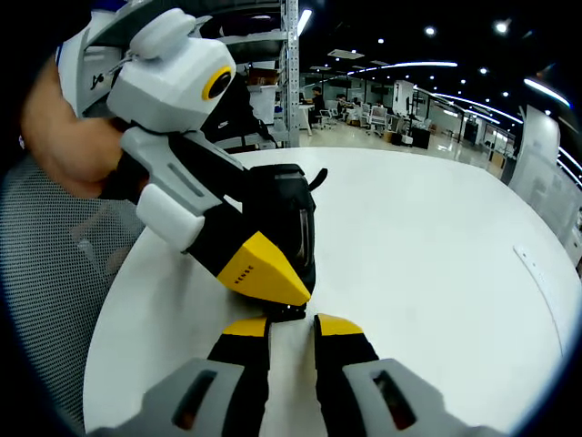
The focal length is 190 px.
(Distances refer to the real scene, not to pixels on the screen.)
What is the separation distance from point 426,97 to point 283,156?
253.14 inches

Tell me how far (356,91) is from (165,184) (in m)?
6.644

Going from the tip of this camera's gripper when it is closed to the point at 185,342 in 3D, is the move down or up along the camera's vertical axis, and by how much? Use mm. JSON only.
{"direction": "down", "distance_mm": 26}

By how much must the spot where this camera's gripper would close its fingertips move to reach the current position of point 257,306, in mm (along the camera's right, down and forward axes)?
(-32, 1, 13)

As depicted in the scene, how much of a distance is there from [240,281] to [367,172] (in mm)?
339

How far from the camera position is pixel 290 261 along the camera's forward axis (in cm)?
12.3

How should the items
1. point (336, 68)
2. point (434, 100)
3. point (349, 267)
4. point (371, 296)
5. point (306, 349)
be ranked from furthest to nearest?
point (336, 68)
point (434, 100)
point (349, 267)
point (371, 296)
point (306, 349)

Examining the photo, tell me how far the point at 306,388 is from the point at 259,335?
0.053m

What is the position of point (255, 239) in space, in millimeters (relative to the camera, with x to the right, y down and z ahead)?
(-19, 7, 92)

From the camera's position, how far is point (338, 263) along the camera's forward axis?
17.2 cm

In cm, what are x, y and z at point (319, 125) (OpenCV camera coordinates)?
(63.8, -253.5, 438.0)

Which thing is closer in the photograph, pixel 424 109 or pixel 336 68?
pixel 424 109

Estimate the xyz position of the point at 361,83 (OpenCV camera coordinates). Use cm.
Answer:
(213.3, -451.8, 462.3)

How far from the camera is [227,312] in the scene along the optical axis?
0.132 m

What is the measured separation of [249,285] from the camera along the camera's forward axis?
8.8 cm

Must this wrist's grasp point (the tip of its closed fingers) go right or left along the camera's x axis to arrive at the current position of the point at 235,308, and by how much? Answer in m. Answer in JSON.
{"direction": "left", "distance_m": 0.051}

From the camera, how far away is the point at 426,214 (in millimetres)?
236

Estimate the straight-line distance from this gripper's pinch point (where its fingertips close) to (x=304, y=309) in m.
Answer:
0.004

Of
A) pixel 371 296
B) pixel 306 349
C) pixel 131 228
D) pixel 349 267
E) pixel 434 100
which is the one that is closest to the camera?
pixel 306 349

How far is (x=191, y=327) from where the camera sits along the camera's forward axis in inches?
4.65

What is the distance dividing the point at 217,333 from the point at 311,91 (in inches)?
241.20

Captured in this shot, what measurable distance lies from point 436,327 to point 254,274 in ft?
0.491

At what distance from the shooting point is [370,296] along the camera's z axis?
14.2cm

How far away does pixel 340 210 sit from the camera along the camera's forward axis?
24.2cm

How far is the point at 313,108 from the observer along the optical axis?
14.065 feet

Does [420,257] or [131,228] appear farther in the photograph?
[131,228]

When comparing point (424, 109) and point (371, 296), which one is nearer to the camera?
point (371, 296)
